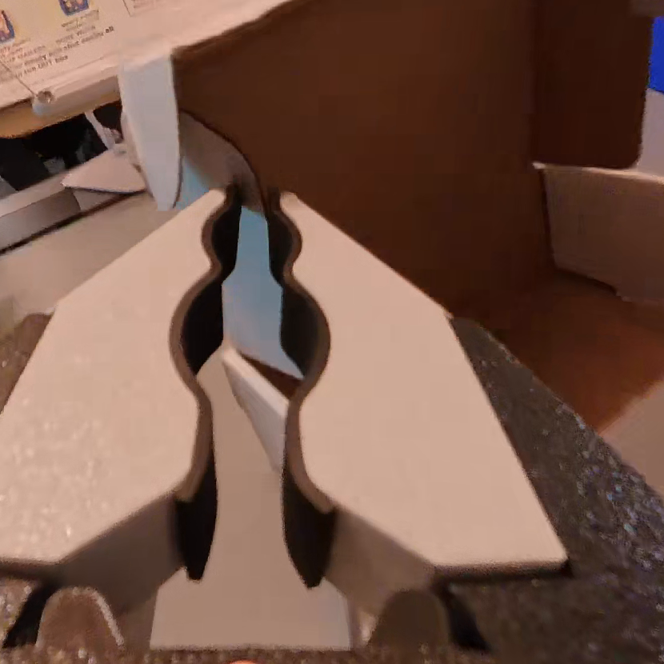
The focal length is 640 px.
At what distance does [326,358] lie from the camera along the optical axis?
3.58 inches

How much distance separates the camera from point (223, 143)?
0.136 m

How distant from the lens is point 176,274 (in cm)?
10.3

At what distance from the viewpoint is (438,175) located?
0.219 meters

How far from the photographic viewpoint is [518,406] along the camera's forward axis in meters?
0.087

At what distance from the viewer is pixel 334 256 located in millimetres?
111

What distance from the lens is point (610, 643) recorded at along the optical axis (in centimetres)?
6.5
